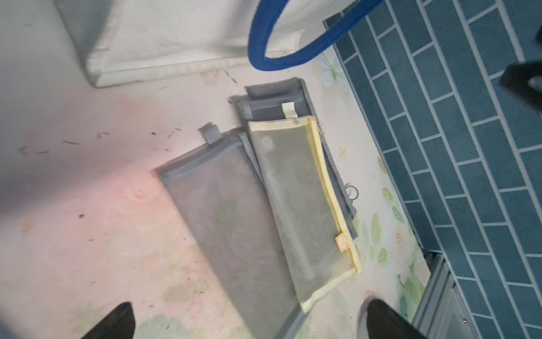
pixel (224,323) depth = 0.24 m.
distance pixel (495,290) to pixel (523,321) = 0.07 m.
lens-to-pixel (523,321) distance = 0.55 m.
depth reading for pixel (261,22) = 0.17 m.
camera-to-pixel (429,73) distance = 0.49 m.
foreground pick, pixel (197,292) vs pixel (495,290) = Pixel (197,292).
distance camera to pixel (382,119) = 0.58 m.
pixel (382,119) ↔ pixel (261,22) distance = 0.48 m.
